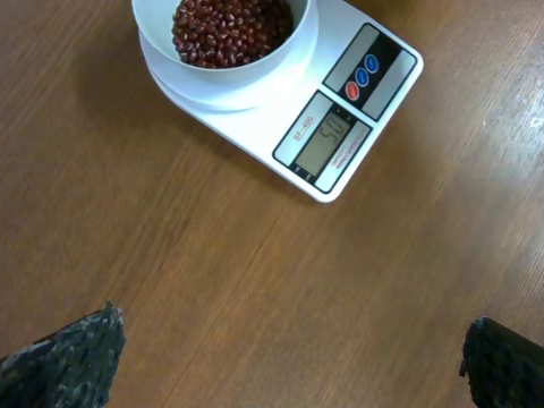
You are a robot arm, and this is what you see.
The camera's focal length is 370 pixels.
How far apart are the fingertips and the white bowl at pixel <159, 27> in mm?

Approximately 253 mm

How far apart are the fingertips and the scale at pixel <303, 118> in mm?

Approximately 225 mm

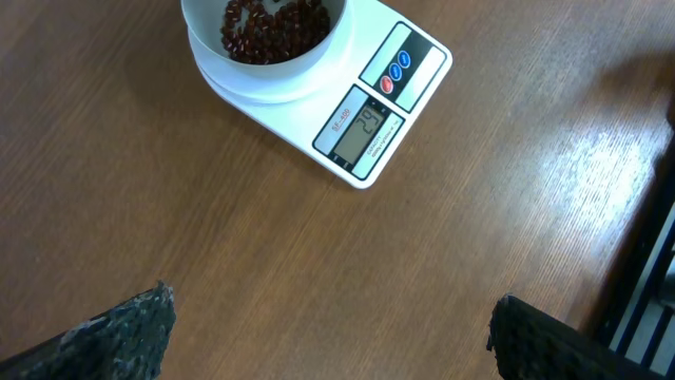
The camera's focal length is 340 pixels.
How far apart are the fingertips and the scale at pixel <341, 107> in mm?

Approximately 227 mm

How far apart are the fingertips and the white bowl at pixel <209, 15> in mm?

Approximately 267 mm

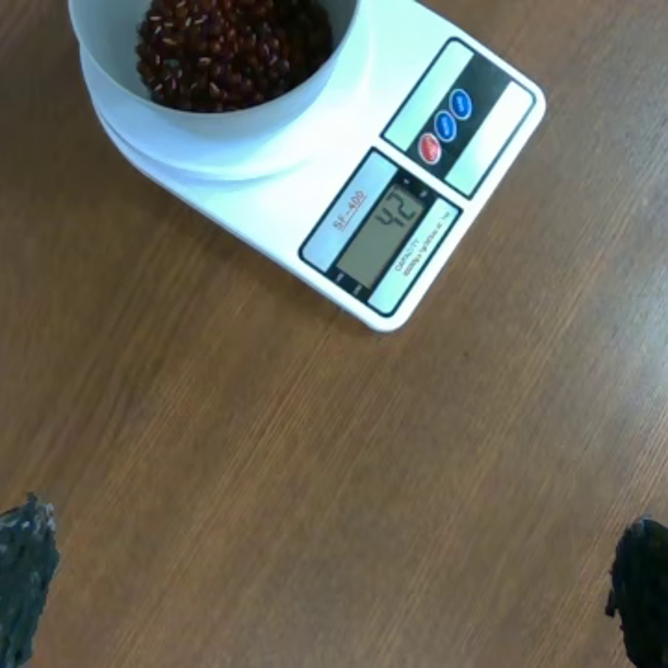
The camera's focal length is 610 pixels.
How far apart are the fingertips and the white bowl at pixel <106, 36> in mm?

Approximately 254 mm

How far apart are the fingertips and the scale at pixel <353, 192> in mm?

Approximately 226 mm

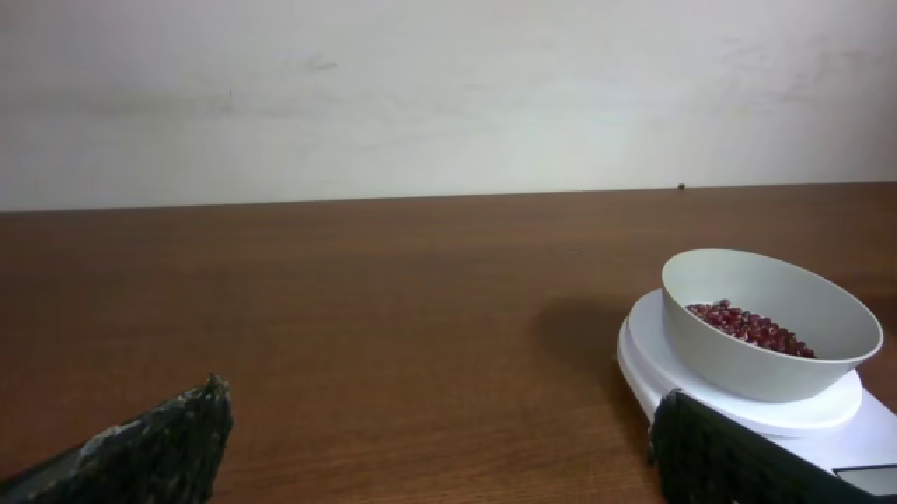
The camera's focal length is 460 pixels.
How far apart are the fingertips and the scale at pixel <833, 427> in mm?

Approximately 299 mm

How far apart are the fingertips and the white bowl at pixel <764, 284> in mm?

Approximately 335 mm

